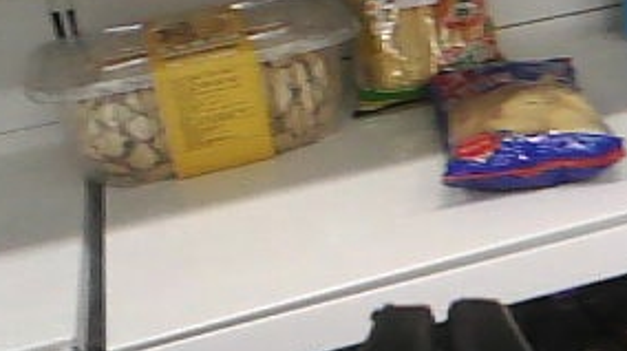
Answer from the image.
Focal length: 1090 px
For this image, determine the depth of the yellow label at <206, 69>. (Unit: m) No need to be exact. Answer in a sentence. The yellow label at <206, 69> has a depth from the camera of 0.75 m.
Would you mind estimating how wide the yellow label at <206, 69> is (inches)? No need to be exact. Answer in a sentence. The physical width of the yellow label at <206, 69> comes out to 3 in.
